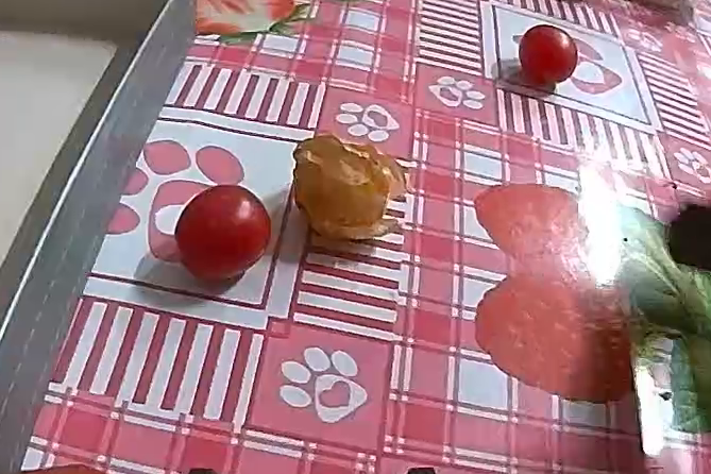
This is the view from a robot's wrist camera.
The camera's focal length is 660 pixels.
Answer: to be horizontally centred in the photo, the white tray at pixel 95,188 moves right.
Carrying the white tray at pixel 95,188 to the cherry tomato at pixel 224,233 means a horizontal move to the right in the frame.
The horizontal direction the cherry tomato at pixel 224,233 must move in the image to reach the husked fruit at pixel 346,188 is right.
